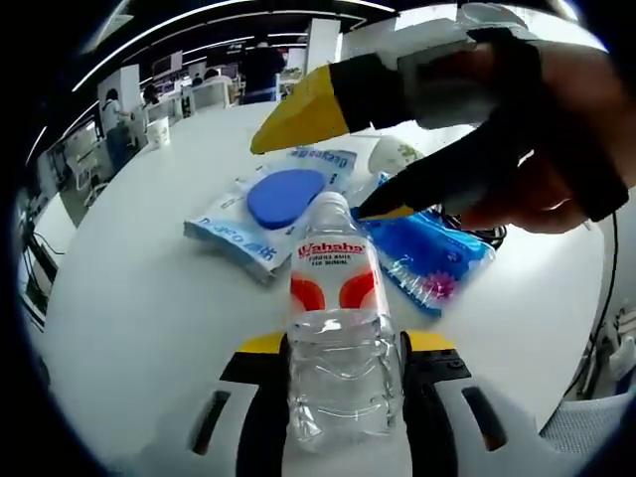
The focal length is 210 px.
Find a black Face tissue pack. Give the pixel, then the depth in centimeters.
I don't see the black Face tissue pack anywhere in the frame.
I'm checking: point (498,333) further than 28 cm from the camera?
no
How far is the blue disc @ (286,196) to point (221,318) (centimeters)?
Roughly 14.0 cm in a straight line.
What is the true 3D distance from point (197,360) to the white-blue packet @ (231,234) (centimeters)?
Roughly 10.6 cm.
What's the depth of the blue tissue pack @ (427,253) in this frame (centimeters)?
Approximately 17.2 cm.
